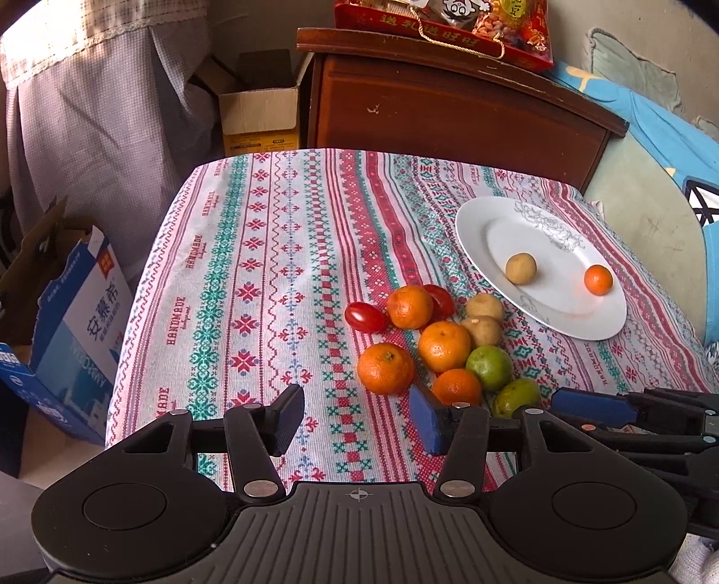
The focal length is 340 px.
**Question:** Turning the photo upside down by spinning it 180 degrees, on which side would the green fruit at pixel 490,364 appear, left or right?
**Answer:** Left.

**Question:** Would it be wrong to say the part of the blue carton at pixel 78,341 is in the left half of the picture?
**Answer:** No.

